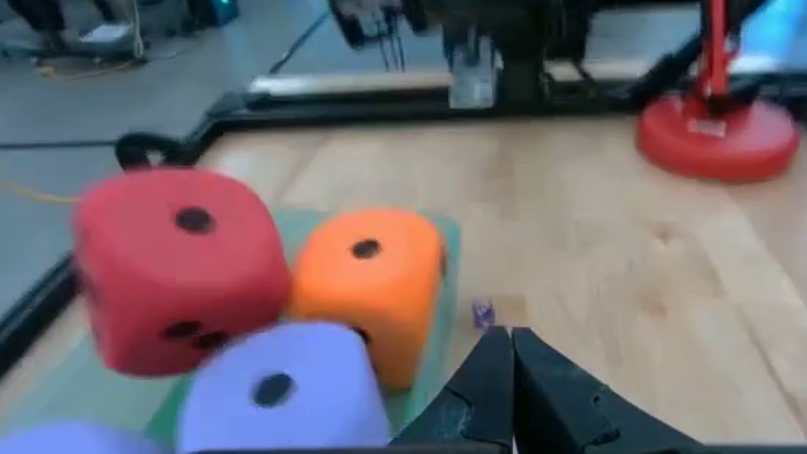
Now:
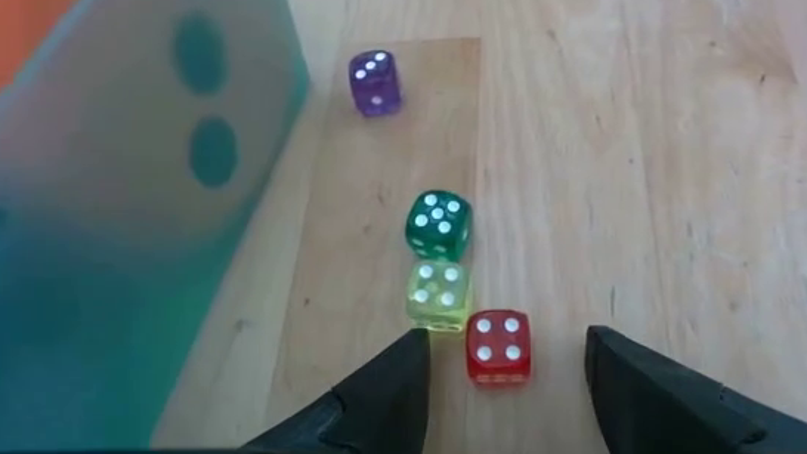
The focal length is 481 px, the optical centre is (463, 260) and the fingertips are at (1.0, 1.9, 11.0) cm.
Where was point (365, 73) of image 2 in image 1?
[482, 312]
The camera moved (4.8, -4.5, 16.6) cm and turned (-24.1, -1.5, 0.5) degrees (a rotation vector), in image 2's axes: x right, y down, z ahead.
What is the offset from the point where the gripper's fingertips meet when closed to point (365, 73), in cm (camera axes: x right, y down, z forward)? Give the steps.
Match in image 1: (482, 312)
Lens distortion: small
Without the rotation = (482, 312) rotated by (24.1, 1.5, -0.5) degrees = (496, 104)
Parallax in x = 496 − 365 = 131 px
Pixels from centre = 496 − 463 = 33 px
Depth = (focal length × move right − pixels from centre × move ahead) ÷ parallax = (481 × 4.8 − 33 × 16.6) ÷ 131 = (2308.8 − 547.8) ÷ 131 = 1761 ÷ 131 = 13.4 cm
Right of the camera = (x − centre x) × depth ÷ focal length = (365 − 463) × 13.4 ÷ 481 = -2.7 cm
Down from the camera = (y − centre y) × depth ÷ focal length = (73 − 260) × 13.4 ÷ 481 = -5.2 cm
Offset = (right, down, depth) − fingertips = (-2.7, -5.2, 13.4) − (1.0, 1.9, 11.0) = (-3.7, -7.1, 2.4) cm
Between the fingers? no
